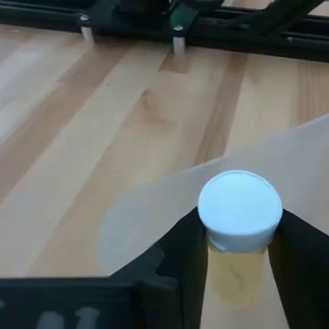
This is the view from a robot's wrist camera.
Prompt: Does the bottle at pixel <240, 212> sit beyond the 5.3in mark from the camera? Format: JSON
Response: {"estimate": false}

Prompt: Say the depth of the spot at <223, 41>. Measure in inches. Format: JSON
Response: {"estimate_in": 12.7}

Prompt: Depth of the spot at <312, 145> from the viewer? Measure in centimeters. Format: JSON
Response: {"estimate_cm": 21.5}

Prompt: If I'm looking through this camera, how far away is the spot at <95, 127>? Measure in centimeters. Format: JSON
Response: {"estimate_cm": 25.0}

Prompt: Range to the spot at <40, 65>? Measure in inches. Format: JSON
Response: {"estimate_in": 12.9}

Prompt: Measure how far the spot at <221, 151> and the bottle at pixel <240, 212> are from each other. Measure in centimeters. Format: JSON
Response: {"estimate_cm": 13.5}

